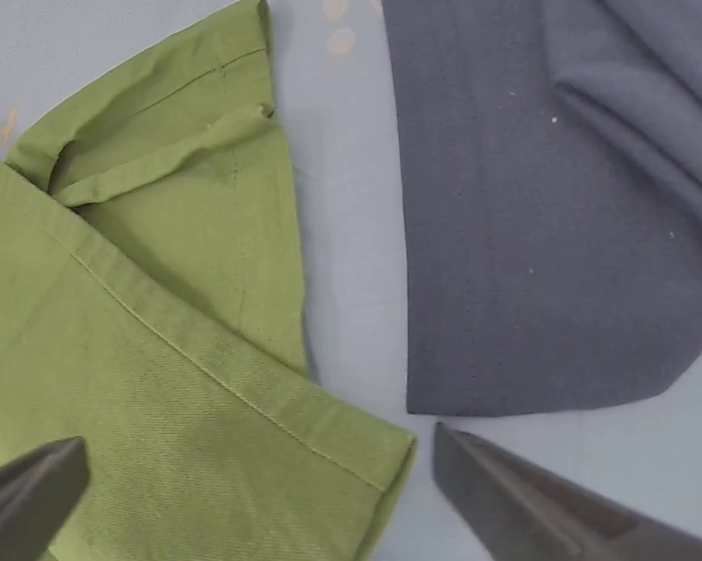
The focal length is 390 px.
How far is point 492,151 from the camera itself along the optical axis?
0.102 metres

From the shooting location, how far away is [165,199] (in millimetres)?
133

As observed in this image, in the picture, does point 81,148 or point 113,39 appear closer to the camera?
point 81,148

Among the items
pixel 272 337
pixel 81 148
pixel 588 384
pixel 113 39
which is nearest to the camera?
pixel 588 384

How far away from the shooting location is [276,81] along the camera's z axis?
0.133 meters

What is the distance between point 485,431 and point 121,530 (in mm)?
104

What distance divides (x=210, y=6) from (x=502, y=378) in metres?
0.194

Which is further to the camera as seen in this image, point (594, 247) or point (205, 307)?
point (205, 307)

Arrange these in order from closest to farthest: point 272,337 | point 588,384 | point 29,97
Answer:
point 588,384, point 272,337, point 29,97

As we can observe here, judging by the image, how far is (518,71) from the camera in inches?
3.97

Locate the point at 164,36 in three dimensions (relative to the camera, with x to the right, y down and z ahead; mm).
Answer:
(-91, -126, 164)

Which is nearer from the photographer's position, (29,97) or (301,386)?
(301,386)

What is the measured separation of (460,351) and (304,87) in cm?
9.8

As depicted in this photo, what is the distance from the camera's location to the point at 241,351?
10.9 centimetres

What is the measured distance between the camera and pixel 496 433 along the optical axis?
0.095 metres

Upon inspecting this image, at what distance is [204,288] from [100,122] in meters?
0.103

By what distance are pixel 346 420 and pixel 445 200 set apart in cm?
6.3

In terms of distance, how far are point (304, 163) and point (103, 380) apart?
0.319 ft

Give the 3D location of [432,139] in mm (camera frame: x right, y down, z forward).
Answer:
(24, -39, 109)

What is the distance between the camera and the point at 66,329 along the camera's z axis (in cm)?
11.8

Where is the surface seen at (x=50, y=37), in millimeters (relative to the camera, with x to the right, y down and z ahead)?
(-237, -202, 224)

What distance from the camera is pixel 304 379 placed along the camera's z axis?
0.106 metres

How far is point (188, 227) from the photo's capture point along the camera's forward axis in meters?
0.128
